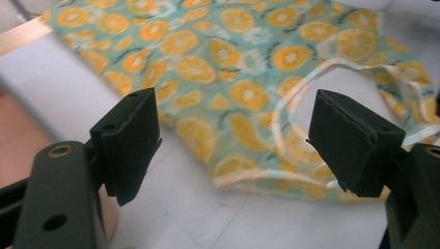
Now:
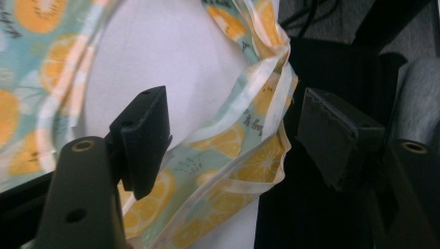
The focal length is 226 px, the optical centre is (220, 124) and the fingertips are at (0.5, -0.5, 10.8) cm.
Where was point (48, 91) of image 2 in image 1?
[280, 97]
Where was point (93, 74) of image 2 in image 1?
[304, 98]
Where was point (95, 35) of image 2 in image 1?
[311, 81]
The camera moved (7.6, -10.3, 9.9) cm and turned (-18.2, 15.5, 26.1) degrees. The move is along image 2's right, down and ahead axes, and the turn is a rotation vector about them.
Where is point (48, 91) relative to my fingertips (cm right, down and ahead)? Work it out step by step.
In image 1: (280, 97)
Lens distortion: small
Corrected for the turn = (280, 97) rotated by (18.2, -15.5, -26.1) degrees = (186, 10)
Parallax in x = 186 - 48 = 138 px
Pixels from centre = 186 - 220 = -34 px
Depth = (focal length * move right - pixels from centre * move ahead) / parallax = (226 * 7.6 - (-34) * 9.9) / 138 = (1717.6 - (-336.6)) / 138 = 2054.2 / 138 = 14.9 cm
Right of the camera ~ -11.5 cm
Down from the camera ~ -2.2 cm
Offset = (right, down, depth) - fingertips = (-11.5, -2.2, 14.9) - (0.5, -0.5, 10.8) = (-12.0, -1.7, 4.1) cm
Between the fingers? no
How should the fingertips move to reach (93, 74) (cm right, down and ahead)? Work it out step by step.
In image 1: (304, 98)
Lens distortion: small
Corrected for the turn = (304, 98) rotated by (18.2, -15.5, -26.1) degrees = (209, 2)
Parallax in x = 209 - 93 = 116 px
Pixels from centre = 209 - 220 = -11 px
Depth = (focal length * move right - pixels from centre * move ahead) / parallax = (226 * 7.6 - (-11) * 9.9) / 116 = (1717.6 - (-108.9)) / 116 = 1826.5 / 116 = 15.7 cm
Right of the camera = (x - centre x) * depth / focal length = (93 - 220) * 15.7 / 226 = -8.8 cm
Down from the camera = (y - centre y) * depth / focal length = (74 - 124) * 15.7 / 226 = -3.5 cm
Offset = (right, down, depth) - fingertips = (-8.8, -3.5, 15.7) - (0.5, -0.5, 10.8) = (-9.3, -3.0, 4.9) cm
Between the fingers? no
